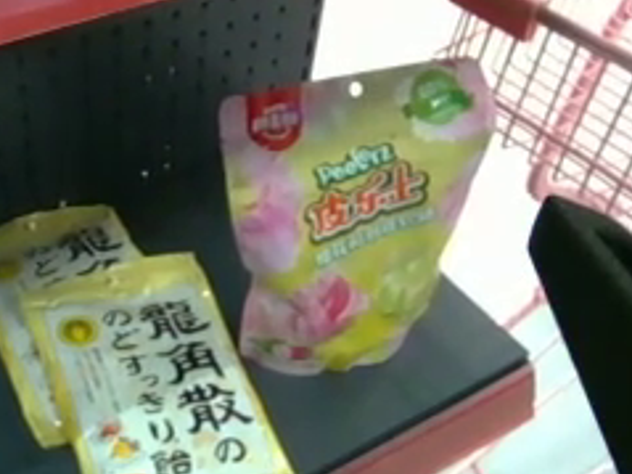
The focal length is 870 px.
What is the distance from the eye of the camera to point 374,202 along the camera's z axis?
1.809 ft

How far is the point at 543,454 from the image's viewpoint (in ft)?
3.916

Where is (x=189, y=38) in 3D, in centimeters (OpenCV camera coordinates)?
(-9.8, -15.2, 66.4)

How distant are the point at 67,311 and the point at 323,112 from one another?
0.719 ft

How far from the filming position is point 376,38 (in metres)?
0.798

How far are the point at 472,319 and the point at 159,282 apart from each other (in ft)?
0.757

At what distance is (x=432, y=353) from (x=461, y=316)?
0.045 meters

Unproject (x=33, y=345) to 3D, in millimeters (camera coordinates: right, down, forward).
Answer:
(-189, 74, 559)

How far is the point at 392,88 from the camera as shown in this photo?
53.9cm

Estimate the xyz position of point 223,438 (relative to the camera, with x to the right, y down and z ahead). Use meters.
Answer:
(-0.058, 0.126, 0.537)

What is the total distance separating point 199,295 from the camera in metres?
0.615

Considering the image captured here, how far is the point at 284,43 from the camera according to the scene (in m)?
0.729

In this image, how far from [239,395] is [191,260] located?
12.0 centimetres

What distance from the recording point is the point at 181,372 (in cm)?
56.2

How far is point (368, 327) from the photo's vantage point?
0.597 m

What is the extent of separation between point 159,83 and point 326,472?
12.48 inches

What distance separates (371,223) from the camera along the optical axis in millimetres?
558

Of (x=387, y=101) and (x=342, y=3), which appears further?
(x=342, y=3)

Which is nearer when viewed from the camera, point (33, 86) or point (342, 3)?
point (33, 86)

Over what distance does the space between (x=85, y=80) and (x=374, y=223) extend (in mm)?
238
